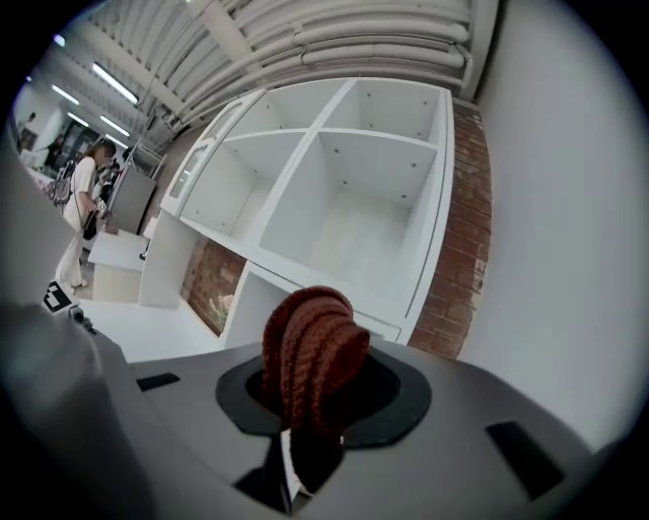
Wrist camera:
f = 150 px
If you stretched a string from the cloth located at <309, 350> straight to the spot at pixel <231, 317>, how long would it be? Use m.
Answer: 0.291 meters
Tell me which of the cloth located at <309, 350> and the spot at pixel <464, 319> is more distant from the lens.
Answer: the spot at pixel <464, 319>
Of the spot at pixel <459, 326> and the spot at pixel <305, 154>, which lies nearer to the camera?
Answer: the spot at pixel <305, 154>
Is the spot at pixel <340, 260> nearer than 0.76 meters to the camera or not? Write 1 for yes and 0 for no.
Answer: 1
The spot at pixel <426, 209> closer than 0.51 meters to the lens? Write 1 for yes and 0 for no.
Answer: 1
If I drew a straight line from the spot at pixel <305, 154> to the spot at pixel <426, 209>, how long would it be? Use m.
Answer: 0.267 meters
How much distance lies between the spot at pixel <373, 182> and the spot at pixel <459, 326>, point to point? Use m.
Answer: 0.547 meters
